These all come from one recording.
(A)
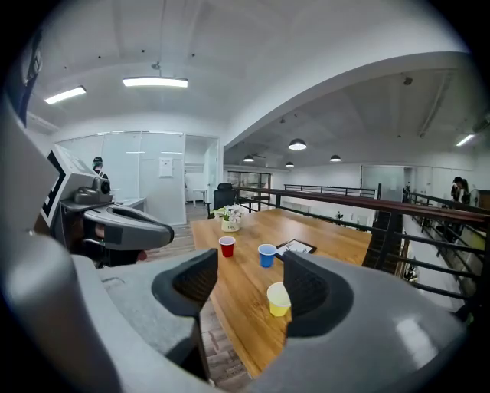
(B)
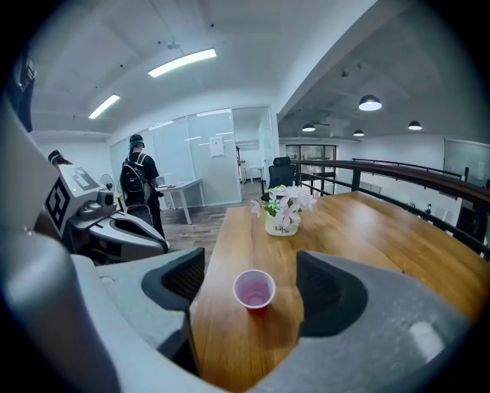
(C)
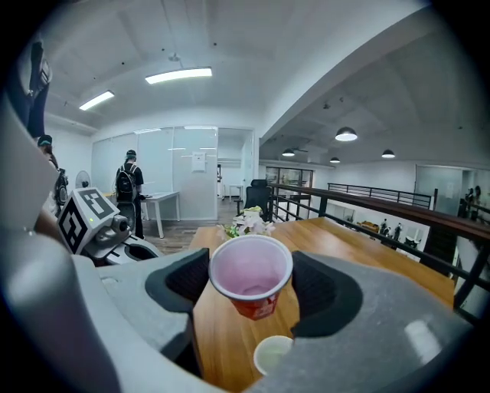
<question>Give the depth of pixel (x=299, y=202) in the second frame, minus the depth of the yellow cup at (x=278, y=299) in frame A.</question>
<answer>0.11m</answer>
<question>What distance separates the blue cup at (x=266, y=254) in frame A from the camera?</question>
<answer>0.41m</answer>
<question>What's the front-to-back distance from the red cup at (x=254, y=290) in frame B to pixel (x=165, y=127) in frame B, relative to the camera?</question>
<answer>2.26m</answer>
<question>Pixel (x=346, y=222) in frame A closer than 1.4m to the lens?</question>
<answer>Yes</answer>
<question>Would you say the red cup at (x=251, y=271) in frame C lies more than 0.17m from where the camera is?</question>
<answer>No</answer>
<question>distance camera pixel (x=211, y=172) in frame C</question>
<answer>2.84m</answer>
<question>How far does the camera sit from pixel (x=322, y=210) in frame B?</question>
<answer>0.54m</answer>
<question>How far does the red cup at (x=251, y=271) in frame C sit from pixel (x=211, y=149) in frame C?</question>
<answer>3.04m</answer>
